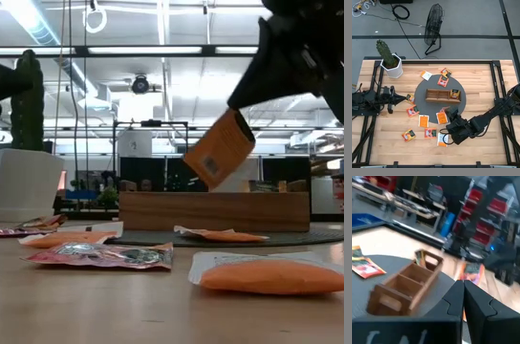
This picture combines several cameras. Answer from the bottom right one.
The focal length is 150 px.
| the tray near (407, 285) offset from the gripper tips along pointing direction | 202 millimetres |
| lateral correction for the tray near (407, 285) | Left |
